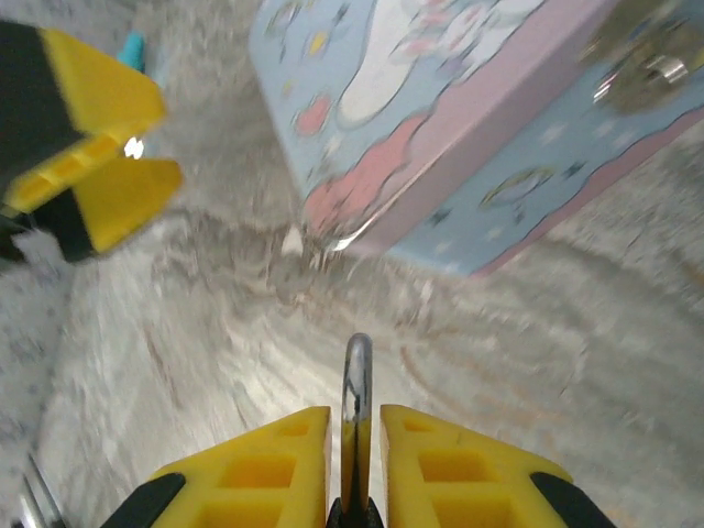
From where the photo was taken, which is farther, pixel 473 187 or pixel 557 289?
pixel 557 289

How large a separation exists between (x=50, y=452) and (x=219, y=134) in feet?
1.590

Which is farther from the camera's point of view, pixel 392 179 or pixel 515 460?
pixel 392 179

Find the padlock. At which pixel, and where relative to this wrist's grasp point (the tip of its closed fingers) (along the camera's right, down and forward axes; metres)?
(358,380), offset (0.000, -0.013, -0.010)

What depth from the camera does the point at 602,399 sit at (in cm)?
12.9

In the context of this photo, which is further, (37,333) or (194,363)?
(37,333)

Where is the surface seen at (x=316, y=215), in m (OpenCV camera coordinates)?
(-0.011, -0.014, 0.125)

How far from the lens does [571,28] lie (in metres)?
0.083

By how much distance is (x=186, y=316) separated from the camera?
339mm

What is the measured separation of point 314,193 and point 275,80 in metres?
0.055

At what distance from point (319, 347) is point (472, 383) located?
89 mm

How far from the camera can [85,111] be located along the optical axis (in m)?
0.115

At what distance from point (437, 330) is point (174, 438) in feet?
0.791

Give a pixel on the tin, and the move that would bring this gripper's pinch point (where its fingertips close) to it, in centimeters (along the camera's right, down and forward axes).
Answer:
(462, 144), offset (2.4, -6.3, 0.5)

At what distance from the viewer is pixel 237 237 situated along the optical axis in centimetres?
30.5

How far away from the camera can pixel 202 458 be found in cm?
6.9

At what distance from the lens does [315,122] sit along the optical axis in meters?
0.133

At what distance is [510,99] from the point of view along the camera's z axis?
0.303 ft

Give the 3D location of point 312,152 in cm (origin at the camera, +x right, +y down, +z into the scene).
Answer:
(-1.3, -3.4, 13.2)
